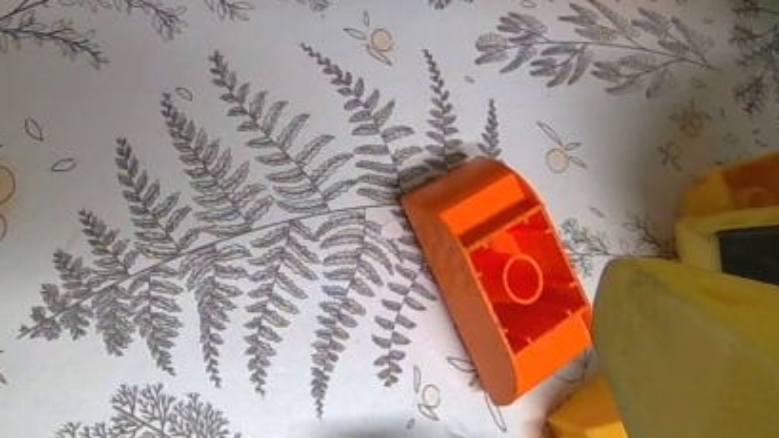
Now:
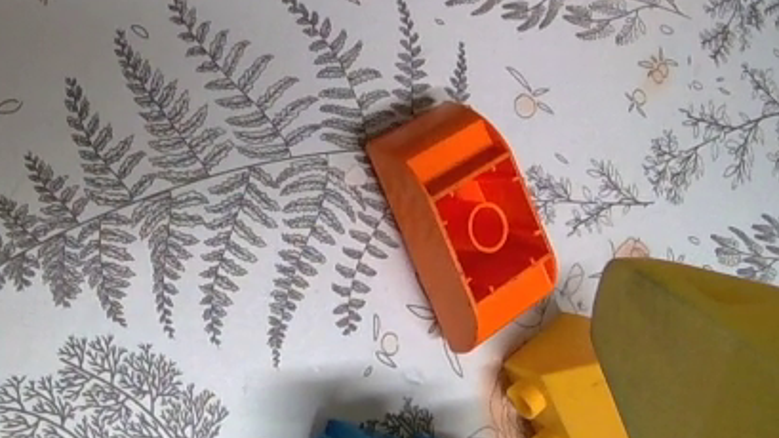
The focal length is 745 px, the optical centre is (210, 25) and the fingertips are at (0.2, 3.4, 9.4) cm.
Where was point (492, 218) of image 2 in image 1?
[527, 270]
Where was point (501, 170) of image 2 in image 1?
[534, 223]
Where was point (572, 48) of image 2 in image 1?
[602, 103]
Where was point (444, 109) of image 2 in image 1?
[476, 164]
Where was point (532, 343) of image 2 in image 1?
[575, 398]
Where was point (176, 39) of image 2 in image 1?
[218, 100]
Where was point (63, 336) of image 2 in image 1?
[116, 384]
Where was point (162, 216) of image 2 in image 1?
[208, 268]
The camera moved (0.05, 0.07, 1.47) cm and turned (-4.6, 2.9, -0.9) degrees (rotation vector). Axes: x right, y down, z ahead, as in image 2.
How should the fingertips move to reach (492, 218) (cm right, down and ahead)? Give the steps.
In image 1: (527, 270)
Lens distortion: small
Corrected for the turn = (527, 270) rotated by (4.6, -2.9, 0.9) degrees = (474, 206)
Shift in x = 474 - 492 = -18 px
Pixels from centre = 474 - 210 = 264 px
Depth = (focal length · move right - pixels from centre · move ahead) / shift = (745 · 0.05 - 264 · 1.47) / (-18) = (37.25 - 388.08) / (-18) = -350.83 / (-18) = 19.5 cm
Right of the camera = (x - centre x) · depth / focal length = (492 - 210) · 19.5 / 745 = 7.4 cm
Down from the camera = (y - centre y) · depth / focal length = (218 - 25) · 19.5 / 745 = 5.1 cm
Offset = (right, down, depth) - fingertips = (7.4, 5.1, 19.5) - (0.2, 3.4, 9.4) = (7.2, 1.7, 10.1) cm
Is that point where the fingertips would close? no
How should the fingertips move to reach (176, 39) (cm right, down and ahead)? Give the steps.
In image 1: (218, 100)
Lens distortion: small
Corrected for the turn = (218, 100) rotated by (4.6, -2.9, 0.9) degrees = (180, 40)
Shift in x = 180 - 176 = 4 px, too small to triangulate
Depth by eye ≈ 20.0 cm
Right of the camera = (x - centre x) · depth / focal length = (176 - 210) · 20.0 / 745 = -0.9 cm
Down from the camera = (y - centre y) · depth / focal length = (39 - 25) · 20.0 / 745 = 0.4 cm
Offset = (right, down, depth) - fingertips = (-0.9, 0.4, 20.0) - (0.2, 3.4, 9.4) = (-1.1, -3.0, 10.6) cm
Is that point where the fingertips would close? no
